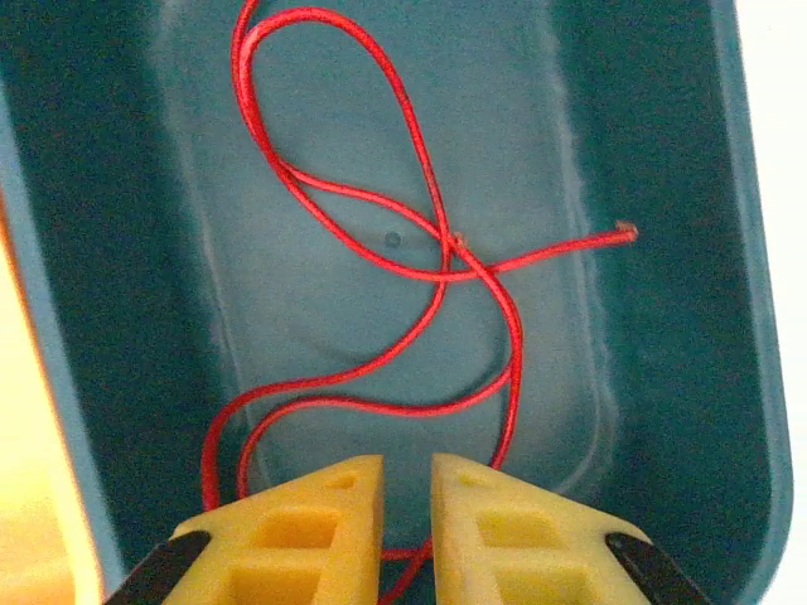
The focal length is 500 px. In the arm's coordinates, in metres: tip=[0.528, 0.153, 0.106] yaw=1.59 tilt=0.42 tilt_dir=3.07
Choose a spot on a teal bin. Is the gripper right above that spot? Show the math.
Teal bin: pixel (183, 284)
Where the gripper would land: (398, 386)
Gap right in the image ≈ -0.071 m
Gap up in the image ≈ 0.036 m
Image right, in the arm's axes = (cos(yaw), sin(yaw)) = (cos(1.59), sin(1.59)) = (-0.019, 1.000)
Image up, in the arm's axes = (-sin(yaw), cos(yaw)) = (-1.000, -0.019)
Move = gap right · image right + gap up · image up = -0.071 · (-0.019, 1.000) + 0.036 · (-1.000, -0.019) = (-0.035, -0.072) m
Goal = tip + move = (0.528, 0.153) + (-0.035, -0.072) = (0.493, 0.081) m
Distance to move = √((-0.035)² + (-0.072)²) = 0.080 m
Lined up (within 0.02 m)? 0.080 ≥ 0.02, so no
